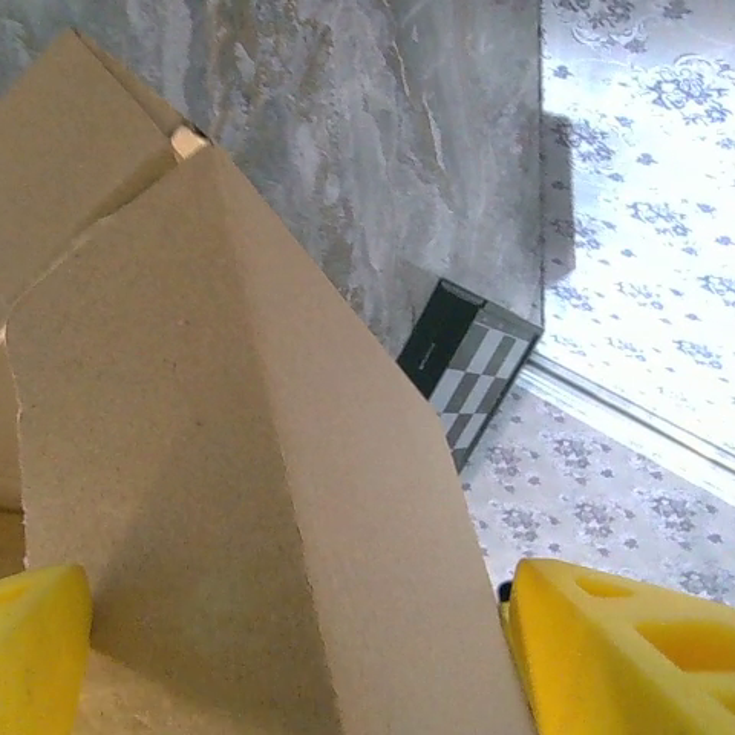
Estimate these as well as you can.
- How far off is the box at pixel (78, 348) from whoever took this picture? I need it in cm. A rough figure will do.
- 11 cm.
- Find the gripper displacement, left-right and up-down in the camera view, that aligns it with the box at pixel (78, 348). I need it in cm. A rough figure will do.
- Left: 4 cm, up: 3 cm.
